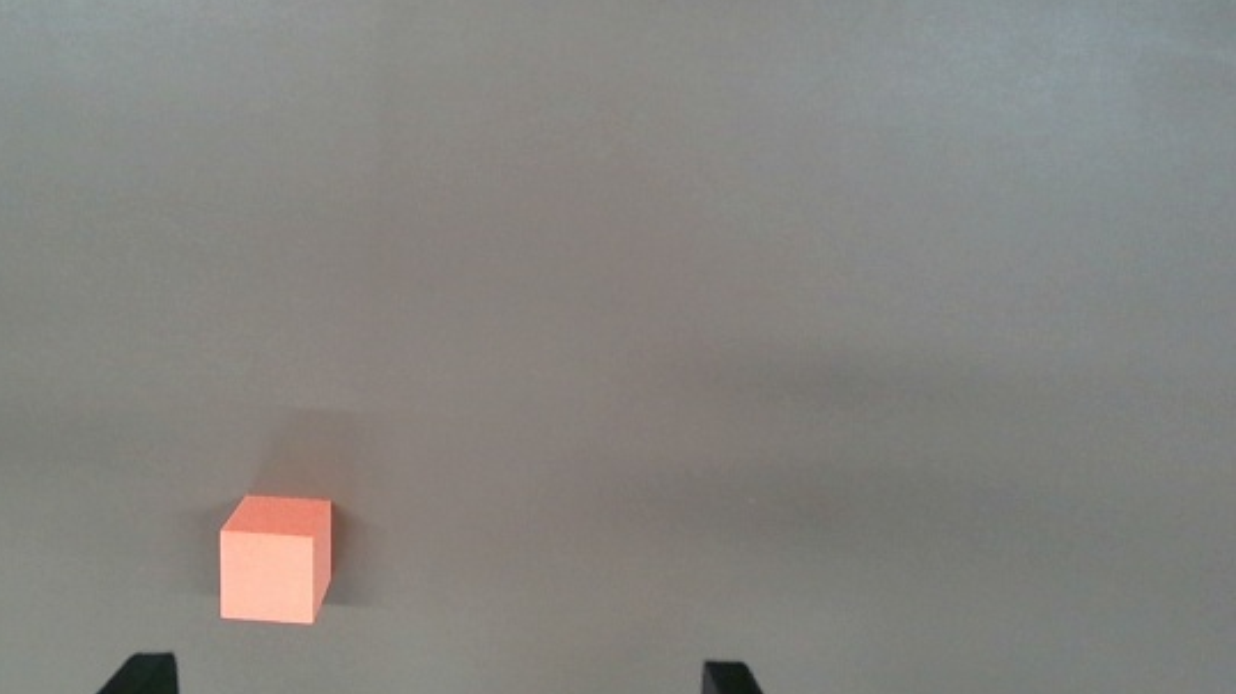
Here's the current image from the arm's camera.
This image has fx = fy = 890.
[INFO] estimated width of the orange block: 0.069 metres
